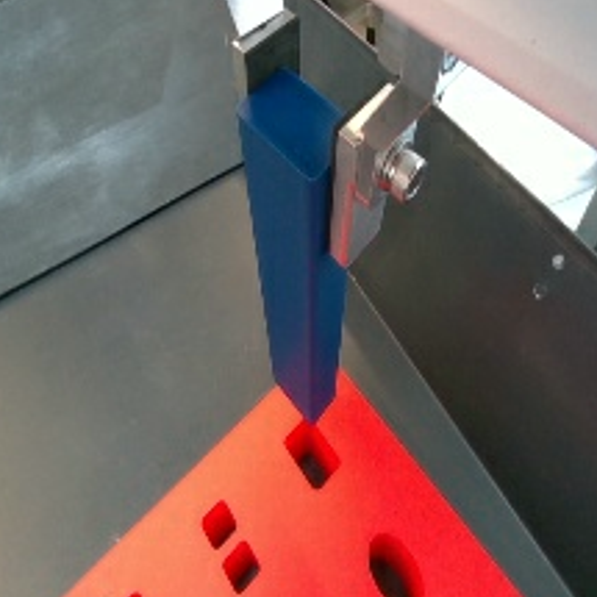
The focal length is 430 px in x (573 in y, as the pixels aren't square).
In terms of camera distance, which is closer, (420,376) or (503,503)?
(503,503)

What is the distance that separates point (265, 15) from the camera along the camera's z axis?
0.129m

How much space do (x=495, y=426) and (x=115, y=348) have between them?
0.330m

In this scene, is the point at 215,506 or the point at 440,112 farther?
the point at 440,112

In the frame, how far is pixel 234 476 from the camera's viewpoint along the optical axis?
296 mm

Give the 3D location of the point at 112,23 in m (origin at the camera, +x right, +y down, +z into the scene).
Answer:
(-0.202, -0.224, 0.454)

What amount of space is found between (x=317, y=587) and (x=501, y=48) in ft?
0.836

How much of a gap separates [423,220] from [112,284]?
1.000 ft

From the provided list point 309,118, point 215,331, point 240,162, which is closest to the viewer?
point 309,118

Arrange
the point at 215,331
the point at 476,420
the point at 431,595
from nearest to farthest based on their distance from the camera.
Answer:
the point at 431,595, the point at 476,420, the point at 215,331

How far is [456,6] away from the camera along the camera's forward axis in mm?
69

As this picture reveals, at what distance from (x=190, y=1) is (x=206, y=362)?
31.2cm

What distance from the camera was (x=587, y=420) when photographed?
27.3 centimetres

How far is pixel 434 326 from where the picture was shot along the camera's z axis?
359 millimetres

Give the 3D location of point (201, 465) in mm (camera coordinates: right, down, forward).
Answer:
(-67, 86, 300)

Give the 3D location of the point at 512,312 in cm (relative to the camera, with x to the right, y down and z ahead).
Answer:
(14.7, 0.7, 30.0)

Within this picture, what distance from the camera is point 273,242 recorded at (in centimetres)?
15.9

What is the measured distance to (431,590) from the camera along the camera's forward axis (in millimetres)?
262

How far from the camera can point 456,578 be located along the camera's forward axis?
0.868 ft

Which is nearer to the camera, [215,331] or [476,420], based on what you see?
[476,420]

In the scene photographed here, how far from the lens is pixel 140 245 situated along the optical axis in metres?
0.459

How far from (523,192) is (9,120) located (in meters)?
0.470

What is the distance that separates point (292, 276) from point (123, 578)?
20.3 centimetres
